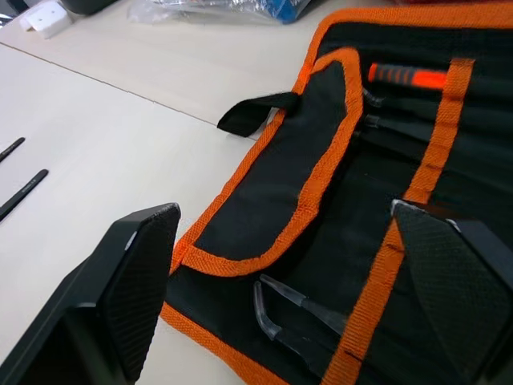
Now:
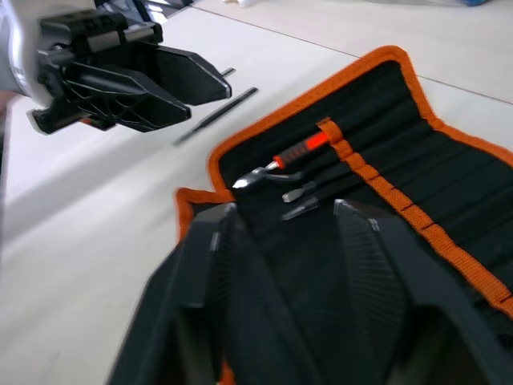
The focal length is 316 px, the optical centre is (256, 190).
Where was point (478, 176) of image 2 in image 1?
[290, 311]
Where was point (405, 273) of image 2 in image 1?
on the gripper
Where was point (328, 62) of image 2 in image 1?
[133, 115]
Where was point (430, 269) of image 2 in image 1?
on the gripper
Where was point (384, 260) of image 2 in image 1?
on the gripper
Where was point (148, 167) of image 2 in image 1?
out of view
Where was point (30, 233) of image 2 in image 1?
out of view
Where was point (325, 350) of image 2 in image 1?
out of view
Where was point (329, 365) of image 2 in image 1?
out of view
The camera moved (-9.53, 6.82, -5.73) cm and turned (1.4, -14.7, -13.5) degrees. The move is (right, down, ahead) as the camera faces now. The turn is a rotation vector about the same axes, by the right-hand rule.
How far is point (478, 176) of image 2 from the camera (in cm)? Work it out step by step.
In image 1: (290, 311)
Lens distortion: small
With the camera's turn undone = (290, 311) rotated by (-1.4, 14.7, 13.5) degrees = (343, 341)
Parallax in y = 341 - 176 = 165 px
Pixels from centre = 341 - 190 = 151 px
Depth = (focal length * move down - pixels from centre * move ahead) / parallax = (316 * 6.82 - 151 * (-5.73)) / 165 = (2155.12 - (-865.23)) / 165 = 3020.35 / 165 = 18.3 cm
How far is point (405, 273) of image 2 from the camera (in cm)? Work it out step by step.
In image 1: it moves with the camera, so can't triangulate
Depth by eye ~ 6.1 cm
